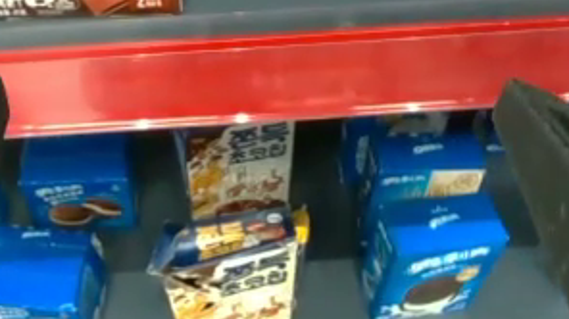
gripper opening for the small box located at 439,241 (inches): 4
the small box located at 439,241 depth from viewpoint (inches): 20
